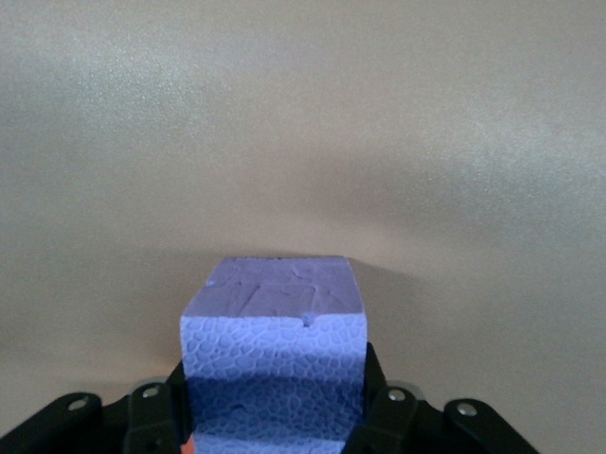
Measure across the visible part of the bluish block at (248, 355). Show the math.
True size ≈ 5.9 cm
Opposite edges: (183, 355), (365, 355)
Size in the image = 365 - 183 = 182 px
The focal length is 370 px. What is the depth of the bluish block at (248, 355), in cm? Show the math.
Depth = focal length * true size / size in the image = 370 * 5.9 / 182 = 12.0 cm
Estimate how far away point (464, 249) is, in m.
0.168
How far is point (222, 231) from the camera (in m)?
0.168
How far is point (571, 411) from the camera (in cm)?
18.6
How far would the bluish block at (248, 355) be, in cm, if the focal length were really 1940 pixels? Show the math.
Depth = focal length * true size / size in the image = 1940 * 5.9 / 182 = 62.9 cm
